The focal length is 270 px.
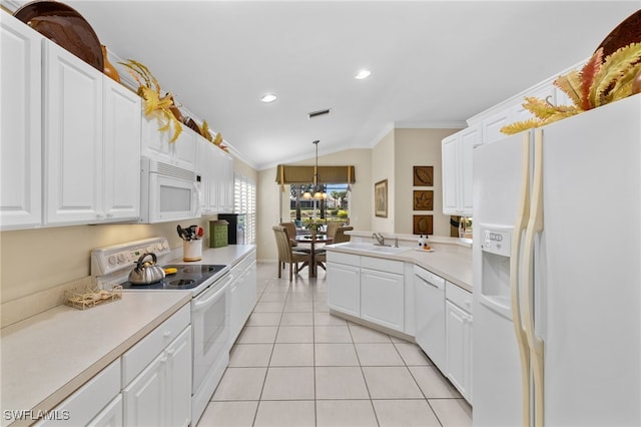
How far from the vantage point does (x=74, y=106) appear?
1.25 metres

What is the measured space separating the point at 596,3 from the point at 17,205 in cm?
327

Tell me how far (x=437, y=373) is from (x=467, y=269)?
0.93 m

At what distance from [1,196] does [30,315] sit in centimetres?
75

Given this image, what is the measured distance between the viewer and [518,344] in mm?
1113

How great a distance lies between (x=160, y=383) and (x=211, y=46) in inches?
86.1

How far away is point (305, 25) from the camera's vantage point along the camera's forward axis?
2.00 metres

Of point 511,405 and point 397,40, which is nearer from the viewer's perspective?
point 511,405

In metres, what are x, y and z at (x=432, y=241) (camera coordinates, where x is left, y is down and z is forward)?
(-1.35, 0.33, 3.30)

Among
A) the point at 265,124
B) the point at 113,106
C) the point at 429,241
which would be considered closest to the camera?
the point at 113,106

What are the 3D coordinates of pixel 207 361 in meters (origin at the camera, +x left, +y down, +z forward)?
(0.80, 1.05, 1.95)

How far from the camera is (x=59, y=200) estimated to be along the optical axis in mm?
1185

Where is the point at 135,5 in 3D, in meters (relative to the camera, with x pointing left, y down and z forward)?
(1.04, -1.17, 1.54)

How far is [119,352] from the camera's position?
106 cm

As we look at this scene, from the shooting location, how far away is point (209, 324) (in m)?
1.99

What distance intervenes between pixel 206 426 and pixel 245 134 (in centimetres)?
371

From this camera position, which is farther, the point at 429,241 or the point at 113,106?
the point at 429,241

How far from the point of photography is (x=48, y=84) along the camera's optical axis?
1116mm

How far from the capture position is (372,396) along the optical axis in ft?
6.68

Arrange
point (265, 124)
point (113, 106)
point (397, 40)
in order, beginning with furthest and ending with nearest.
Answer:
point (265, 124), point (397, 40), point (113, 106)

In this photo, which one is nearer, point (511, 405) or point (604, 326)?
point (604, 326)

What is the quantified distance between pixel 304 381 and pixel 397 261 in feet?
4.72

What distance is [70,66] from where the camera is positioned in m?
1.23
